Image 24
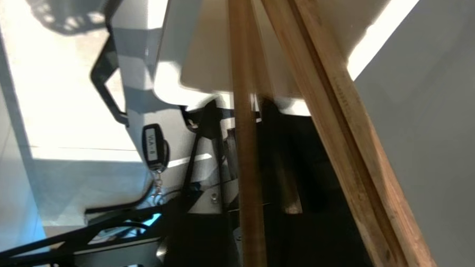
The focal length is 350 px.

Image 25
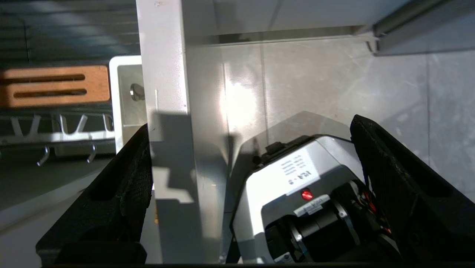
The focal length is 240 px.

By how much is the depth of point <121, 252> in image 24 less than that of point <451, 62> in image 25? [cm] 45.8 cm
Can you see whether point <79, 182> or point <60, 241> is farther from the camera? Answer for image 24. Point <79, 182>
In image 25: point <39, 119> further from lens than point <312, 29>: No
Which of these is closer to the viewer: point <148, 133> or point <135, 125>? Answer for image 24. Point <148, 133>
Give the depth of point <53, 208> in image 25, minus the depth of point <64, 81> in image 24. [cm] -48.0 cm
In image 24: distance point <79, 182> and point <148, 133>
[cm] ~94.4 cm
